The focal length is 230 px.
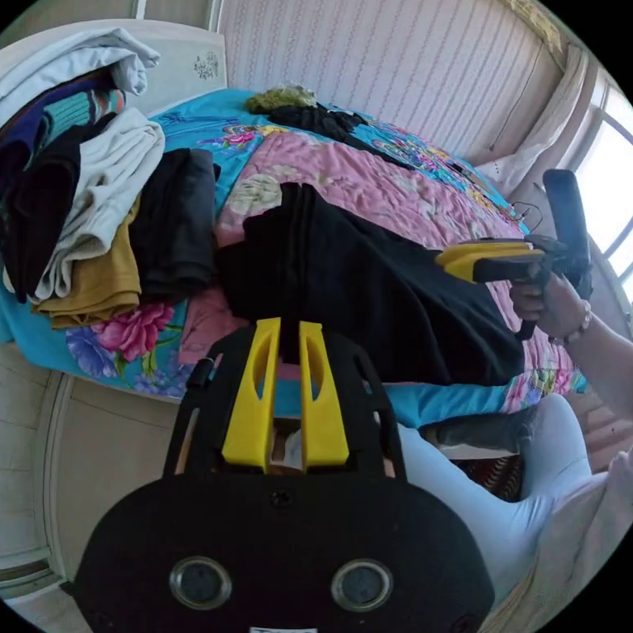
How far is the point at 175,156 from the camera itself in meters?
0.316

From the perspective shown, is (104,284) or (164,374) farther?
(164,374)

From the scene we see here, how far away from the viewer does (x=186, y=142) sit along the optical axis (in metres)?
0.563

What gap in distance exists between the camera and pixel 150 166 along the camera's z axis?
0.252m

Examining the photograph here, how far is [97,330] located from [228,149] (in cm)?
67.0

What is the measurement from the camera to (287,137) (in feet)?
2.276

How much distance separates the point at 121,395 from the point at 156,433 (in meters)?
0.224

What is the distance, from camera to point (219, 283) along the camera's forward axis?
0.309 metres

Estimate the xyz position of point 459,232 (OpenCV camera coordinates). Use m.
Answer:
(0.522, -0.300, 0.703)

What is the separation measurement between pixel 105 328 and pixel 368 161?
97.9cm

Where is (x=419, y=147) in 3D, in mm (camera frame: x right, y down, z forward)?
(812, -1266, 1352)

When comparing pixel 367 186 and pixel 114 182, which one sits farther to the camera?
pixel 367 186

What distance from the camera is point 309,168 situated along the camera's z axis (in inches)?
23.41

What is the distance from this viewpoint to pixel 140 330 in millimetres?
268

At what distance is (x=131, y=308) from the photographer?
24.6cm

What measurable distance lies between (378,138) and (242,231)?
130.9 cm

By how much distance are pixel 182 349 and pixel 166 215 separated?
204 millimetres

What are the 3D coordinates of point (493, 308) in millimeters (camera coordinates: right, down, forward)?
(420, -21, 449)

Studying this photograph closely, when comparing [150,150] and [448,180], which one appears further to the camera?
[448,180]

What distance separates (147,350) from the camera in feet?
0.897

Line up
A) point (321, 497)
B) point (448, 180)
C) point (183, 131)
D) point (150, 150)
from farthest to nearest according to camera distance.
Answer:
1. point (448, 180)
2. point (183, 131)
3. point (150, 150)
4. point (321, 497)

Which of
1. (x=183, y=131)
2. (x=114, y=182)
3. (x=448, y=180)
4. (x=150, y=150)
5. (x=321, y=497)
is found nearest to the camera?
(x=321, y=497)

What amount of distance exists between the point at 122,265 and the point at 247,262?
0.166m
